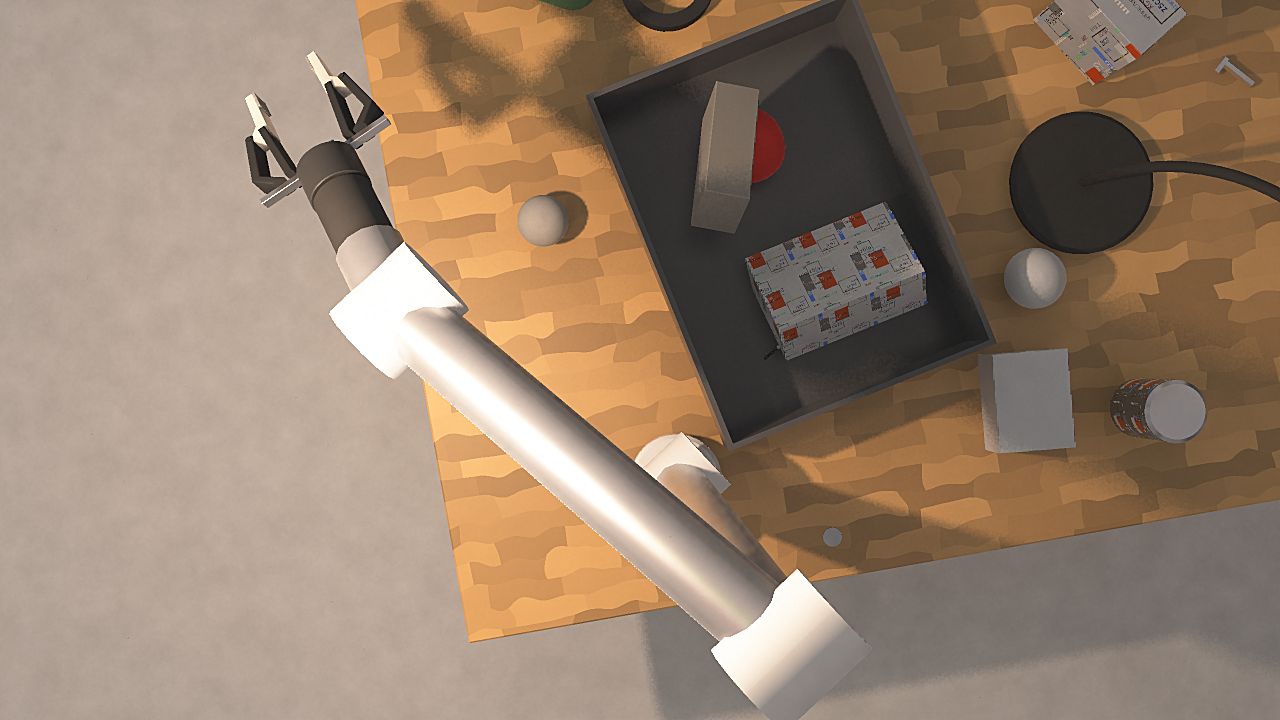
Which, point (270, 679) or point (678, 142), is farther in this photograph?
point (270, 679)

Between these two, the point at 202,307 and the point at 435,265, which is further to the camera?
the point at 202,307

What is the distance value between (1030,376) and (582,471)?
0.684 meters

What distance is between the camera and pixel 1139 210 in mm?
1632

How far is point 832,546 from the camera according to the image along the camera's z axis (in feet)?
5.407

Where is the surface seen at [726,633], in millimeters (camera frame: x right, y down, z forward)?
(60, 190, 1022)

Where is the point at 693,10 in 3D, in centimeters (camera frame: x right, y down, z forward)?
(5.9, -38.7, 162.6)

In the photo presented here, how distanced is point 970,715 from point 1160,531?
40.6cm

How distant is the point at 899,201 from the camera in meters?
1.647

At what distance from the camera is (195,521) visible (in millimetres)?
2255

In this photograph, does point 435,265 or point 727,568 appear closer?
point 727,568

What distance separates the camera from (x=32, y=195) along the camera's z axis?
7.399 ft

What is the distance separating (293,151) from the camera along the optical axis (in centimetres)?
225.5

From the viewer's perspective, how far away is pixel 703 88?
1.647m

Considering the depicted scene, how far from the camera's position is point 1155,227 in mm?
1650

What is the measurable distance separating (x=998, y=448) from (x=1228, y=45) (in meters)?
0.529

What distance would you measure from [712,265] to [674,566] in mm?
660
